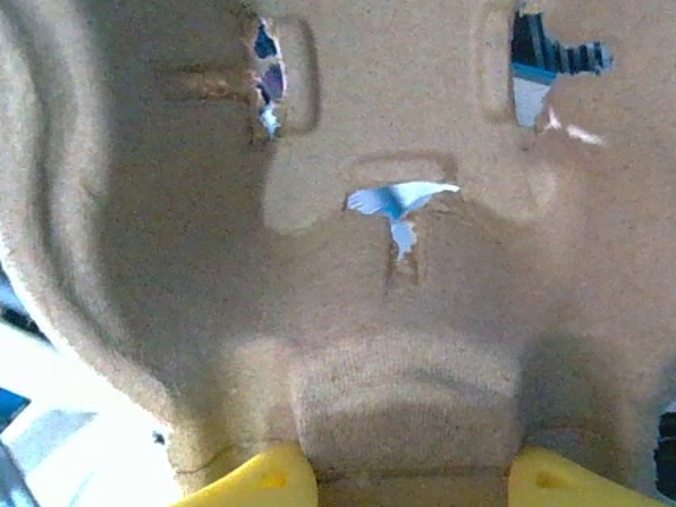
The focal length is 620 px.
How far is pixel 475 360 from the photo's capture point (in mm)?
85

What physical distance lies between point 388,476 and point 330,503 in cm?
1.7

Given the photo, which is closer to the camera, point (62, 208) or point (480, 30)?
point (62, 208)

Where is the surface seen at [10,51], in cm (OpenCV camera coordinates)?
(-3.9, -2.4, 7.8)

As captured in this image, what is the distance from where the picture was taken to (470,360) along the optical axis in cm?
8.5

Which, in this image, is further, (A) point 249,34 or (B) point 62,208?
(A) point 249,34

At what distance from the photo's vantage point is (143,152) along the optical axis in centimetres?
9.1

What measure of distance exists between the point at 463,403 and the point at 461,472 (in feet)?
0.036

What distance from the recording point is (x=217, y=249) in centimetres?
10.4

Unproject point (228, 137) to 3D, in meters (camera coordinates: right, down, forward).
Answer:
(-0.018, -0.019, 0.104)

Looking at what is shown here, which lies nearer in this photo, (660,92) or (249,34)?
(660,92)

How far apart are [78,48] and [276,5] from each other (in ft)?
0.122

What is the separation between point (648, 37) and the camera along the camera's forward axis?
0.263 ft

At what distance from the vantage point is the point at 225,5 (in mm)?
102

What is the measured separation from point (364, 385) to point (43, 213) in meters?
0.048

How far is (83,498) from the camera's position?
0.657 m

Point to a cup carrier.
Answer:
[406,186]

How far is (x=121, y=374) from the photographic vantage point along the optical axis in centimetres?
8.9
